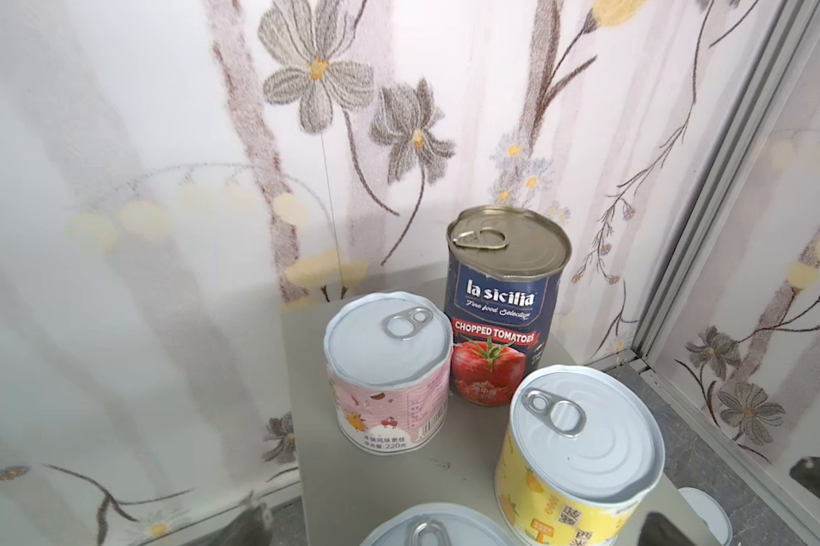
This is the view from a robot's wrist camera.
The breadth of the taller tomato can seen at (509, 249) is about 2.5 inches.
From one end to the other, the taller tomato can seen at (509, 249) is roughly 4.8 inches.
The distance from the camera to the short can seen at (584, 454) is 7.4 inches.
